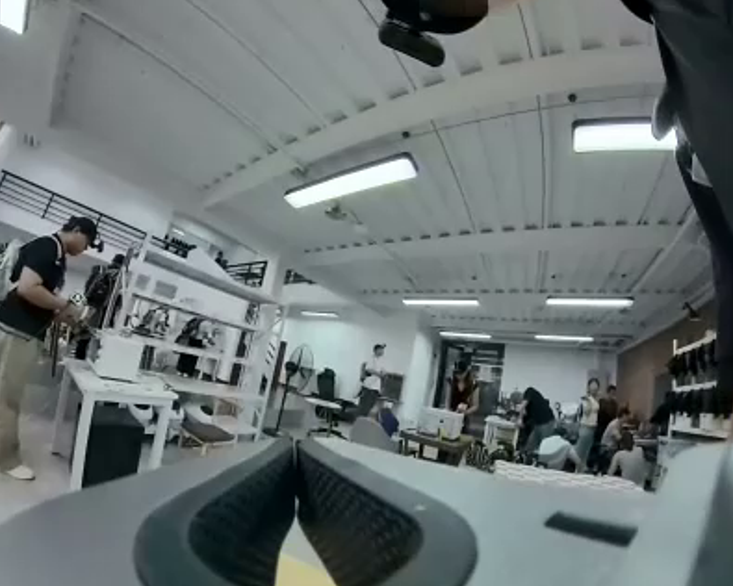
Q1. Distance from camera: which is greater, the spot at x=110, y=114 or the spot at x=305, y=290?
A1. the spot at x=305, y=290

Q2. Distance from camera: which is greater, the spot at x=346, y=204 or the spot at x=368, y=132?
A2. the spot at x=346, y=204

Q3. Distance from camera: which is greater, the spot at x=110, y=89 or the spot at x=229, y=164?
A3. the spot at x=229, y=164

